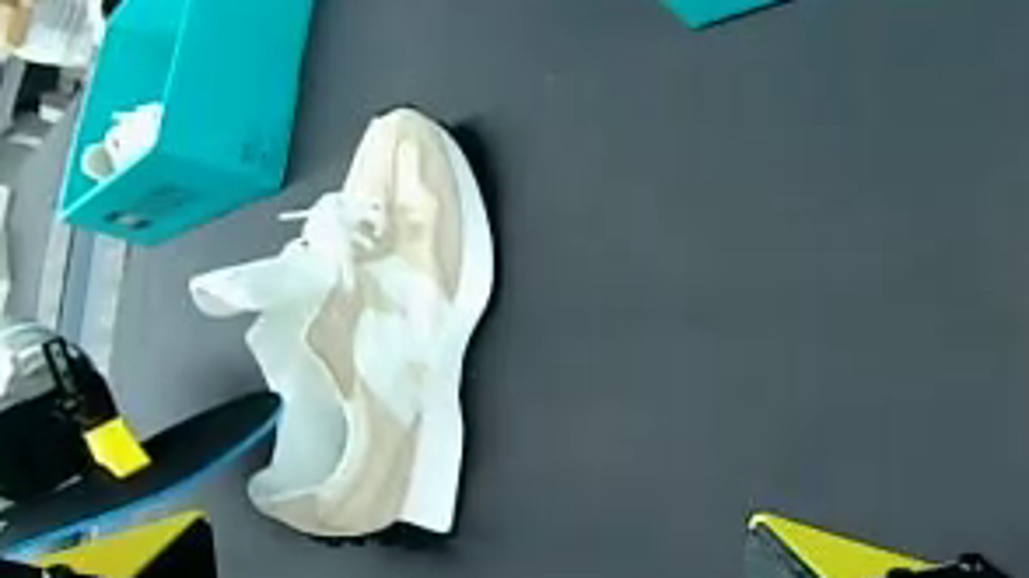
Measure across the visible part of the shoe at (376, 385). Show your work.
Actual size: about 21.3 cm
Endpoints: (322, 198), (418, 527)
Size in the image = sqrt((418 - 322)^2 + (527 - 198)^2) = 343 px
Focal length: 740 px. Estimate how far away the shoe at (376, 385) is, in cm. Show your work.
Depth = focal length * actual size / size in the image = 740 * 21.3 / 343 = 46.0 cm
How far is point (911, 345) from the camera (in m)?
0.284
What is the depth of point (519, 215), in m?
0.467
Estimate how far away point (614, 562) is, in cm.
36.4
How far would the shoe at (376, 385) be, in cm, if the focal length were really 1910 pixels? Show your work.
Depth = focal length * actual size / size in the image = 1910 * 21.3 / 343 = 118.6 cm
